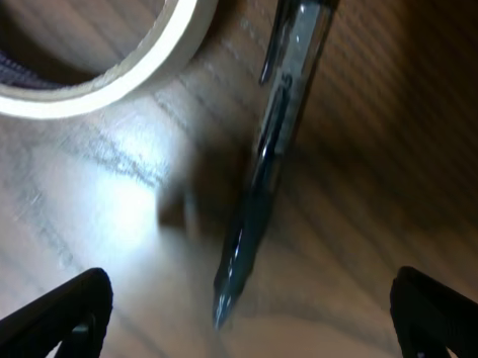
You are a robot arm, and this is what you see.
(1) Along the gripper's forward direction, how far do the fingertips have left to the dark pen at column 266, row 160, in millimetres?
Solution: 28 mm.
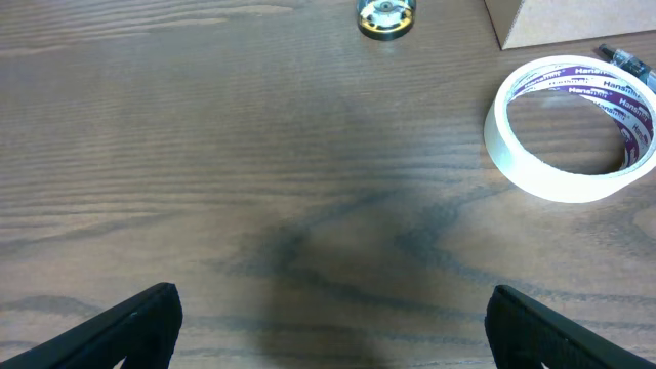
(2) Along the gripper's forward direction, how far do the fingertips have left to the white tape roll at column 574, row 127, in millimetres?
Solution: 136 mm.
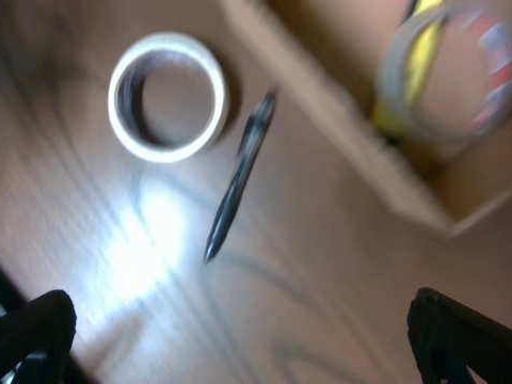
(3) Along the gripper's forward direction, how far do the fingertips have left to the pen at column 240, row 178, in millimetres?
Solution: 184 mm.
